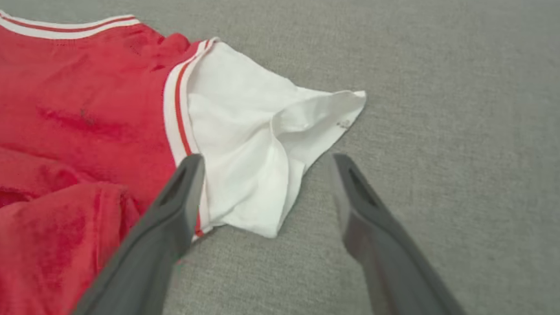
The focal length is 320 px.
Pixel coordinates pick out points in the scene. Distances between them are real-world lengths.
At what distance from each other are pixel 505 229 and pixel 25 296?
0.26 meters

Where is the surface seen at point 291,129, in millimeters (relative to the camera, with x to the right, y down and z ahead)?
(6, -16, 179)

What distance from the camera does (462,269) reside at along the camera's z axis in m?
0.17

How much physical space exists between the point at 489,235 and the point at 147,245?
18.7 cm

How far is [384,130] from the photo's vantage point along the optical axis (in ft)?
0.70

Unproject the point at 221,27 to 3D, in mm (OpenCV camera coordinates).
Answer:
(-50, -111, 261)

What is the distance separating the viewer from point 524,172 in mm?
201

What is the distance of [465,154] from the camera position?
20.6cm

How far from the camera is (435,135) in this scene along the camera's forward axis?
0.21 m

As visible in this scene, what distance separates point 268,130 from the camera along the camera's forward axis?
0.18m

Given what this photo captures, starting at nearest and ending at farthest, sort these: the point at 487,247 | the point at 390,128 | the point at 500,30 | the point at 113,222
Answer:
the point at 113,222, the point at 487,247, the point at 390,128, the point at 500,30

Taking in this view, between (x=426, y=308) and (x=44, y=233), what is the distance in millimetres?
166

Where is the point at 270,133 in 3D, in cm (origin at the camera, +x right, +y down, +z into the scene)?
(-0.6, -1.4, 18.0)

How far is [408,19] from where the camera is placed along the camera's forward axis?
0.27 meters

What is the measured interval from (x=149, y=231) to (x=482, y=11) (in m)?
0.33

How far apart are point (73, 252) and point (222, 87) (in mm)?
126

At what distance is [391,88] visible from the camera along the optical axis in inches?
9.03

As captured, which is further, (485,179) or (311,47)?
(311,47)

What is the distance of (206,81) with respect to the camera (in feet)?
0.67

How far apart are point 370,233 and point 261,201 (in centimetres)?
10.0

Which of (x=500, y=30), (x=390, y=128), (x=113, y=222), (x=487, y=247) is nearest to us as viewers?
(x=113, y=222)

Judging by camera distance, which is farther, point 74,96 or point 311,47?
point 311,47

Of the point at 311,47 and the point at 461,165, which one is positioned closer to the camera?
the point at 461,165
